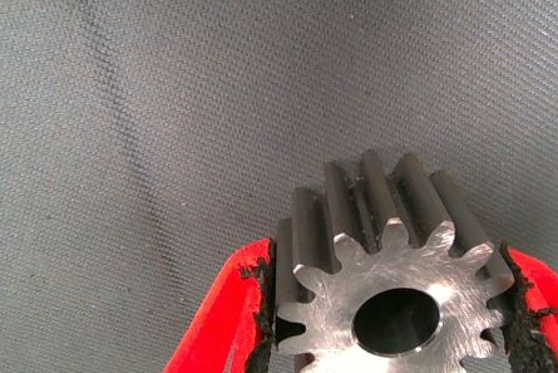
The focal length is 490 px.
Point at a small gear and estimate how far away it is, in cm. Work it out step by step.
Location: (388, 307)
Edges: (276, 279), (512, 279)
Size in the image = 512 - 276 = 236 px
Physical size ≈ 3.9 cm
Distance = focal length · physical size / size in the image = 490 · 3.9 / 236 = 8.1 cm
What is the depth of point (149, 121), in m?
0.091
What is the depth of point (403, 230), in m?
0.075
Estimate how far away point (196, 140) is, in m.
0.094
